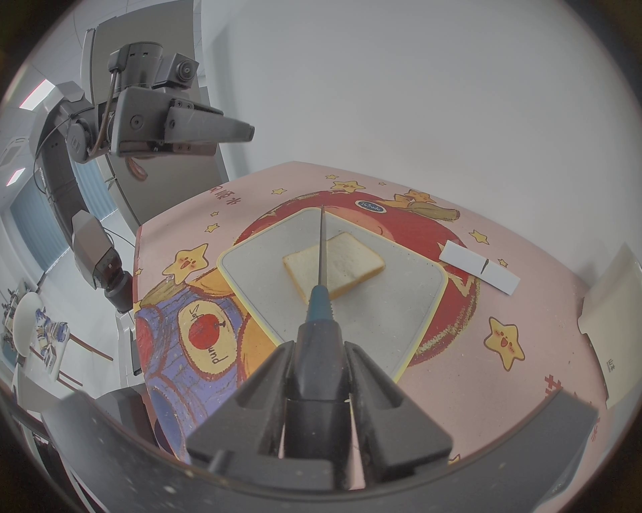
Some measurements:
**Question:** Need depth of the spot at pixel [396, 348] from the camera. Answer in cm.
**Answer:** 13.2 centimetres

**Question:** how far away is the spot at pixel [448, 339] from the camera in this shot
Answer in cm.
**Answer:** 13.3 centimetres

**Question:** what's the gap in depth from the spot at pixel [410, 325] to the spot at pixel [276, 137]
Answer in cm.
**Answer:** 47.8 centimetres

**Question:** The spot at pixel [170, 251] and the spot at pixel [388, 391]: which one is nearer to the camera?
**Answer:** the spot at pixel [388, 391]

